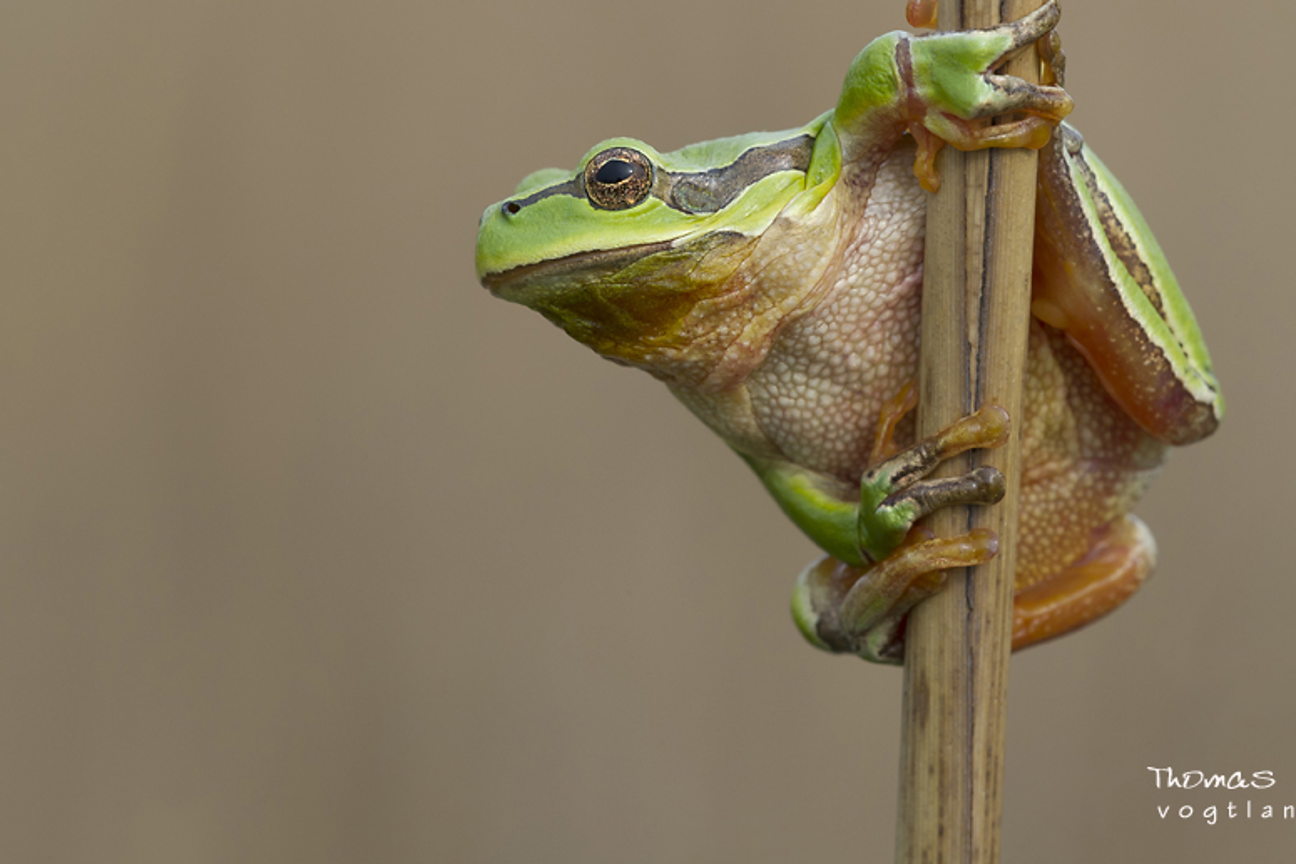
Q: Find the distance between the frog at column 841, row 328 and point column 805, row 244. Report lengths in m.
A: 0.005 meters
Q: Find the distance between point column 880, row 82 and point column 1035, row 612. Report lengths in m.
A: 0.036 meters
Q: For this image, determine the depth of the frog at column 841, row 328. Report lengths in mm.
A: 102 millimeters
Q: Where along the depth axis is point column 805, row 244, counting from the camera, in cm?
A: 10.0 centimeters
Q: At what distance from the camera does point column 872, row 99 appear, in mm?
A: 95 millimeters
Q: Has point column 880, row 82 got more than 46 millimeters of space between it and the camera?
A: yes
